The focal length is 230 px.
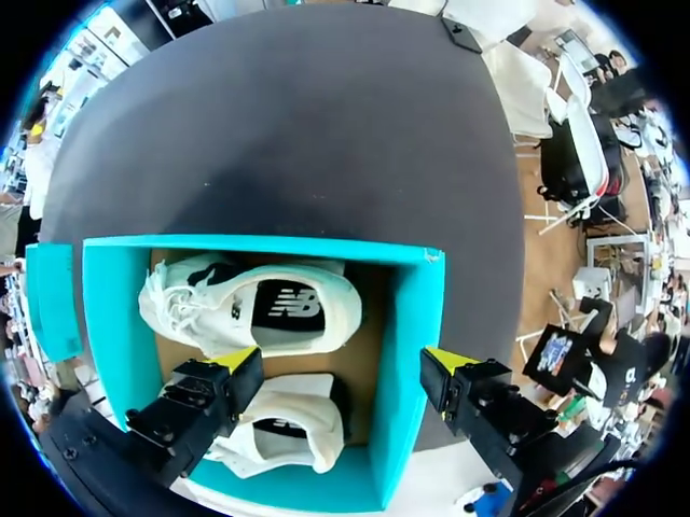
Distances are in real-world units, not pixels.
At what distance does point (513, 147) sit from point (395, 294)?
13.77 inches

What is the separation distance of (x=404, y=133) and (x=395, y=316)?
0.246 meters

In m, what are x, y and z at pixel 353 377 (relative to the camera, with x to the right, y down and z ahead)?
(0.013, 0.148, 0.271)

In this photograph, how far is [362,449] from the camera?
26.0 centimetres

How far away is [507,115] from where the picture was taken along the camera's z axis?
67.6 cm

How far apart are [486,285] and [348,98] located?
0.341 m

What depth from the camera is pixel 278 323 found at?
0.739ft

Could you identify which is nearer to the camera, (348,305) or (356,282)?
(348,305)

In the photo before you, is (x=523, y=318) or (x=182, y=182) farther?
(x=523, y=318)

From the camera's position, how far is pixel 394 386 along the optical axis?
0.200 metres

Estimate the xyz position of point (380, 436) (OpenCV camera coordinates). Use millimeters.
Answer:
(45, 209, 216)

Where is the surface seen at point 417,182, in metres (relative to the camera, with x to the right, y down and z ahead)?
(0.099, -0.108, 0.277)

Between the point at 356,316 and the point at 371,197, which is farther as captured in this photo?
the point at 371,197

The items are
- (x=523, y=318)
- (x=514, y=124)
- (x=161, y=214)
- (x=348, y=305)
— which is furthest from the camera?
(x=523, y=318)

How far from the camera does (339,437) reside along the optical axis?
180 mm

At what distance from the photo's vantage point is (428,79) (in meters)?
0.276

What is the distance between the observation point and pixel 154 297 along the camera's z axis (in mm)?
173

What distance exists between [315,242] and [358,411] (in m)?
0.261

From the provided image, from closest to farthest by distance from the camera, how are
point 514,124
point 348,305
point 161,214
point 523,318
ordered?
point 348,305
point 161,214
point 514,124
point 523,318

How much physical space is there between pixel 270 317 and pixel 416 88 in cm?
39.7

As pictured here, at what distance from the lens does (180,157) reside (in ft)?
0.884

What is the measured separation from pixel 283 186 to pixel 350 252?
183 mm

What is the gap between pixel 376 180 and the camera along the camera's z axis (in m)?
0.276
